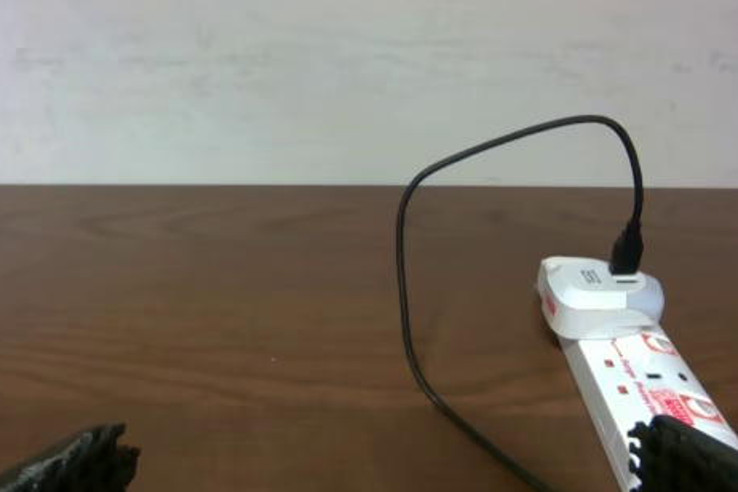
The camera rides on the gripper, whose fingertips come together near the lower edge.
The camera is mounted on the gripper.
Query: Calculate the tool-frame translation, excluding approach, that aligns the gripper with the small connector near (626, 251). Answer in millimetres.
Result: 163 mm right, 48 mm down.
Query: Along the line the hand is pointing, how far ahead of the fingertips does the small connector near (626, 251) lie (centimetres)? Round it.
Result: Approximately 24 cm.
